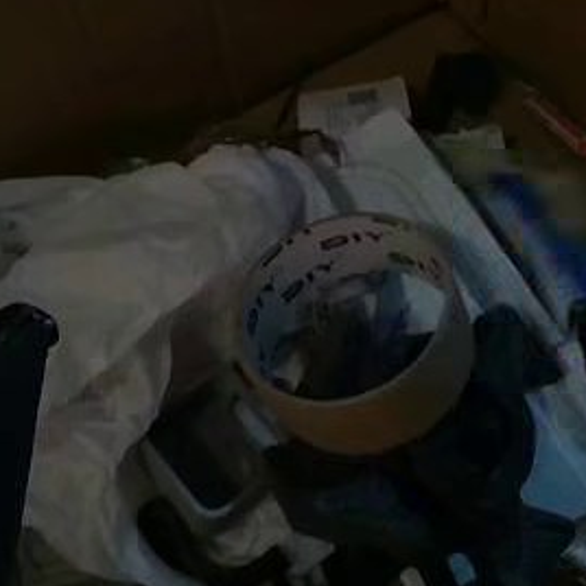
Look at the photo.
- What is the camera-relative position of the tape roll, in centimeters, with the axes x right, y down, z forward?
= (3.1, 1.3, 31.7)
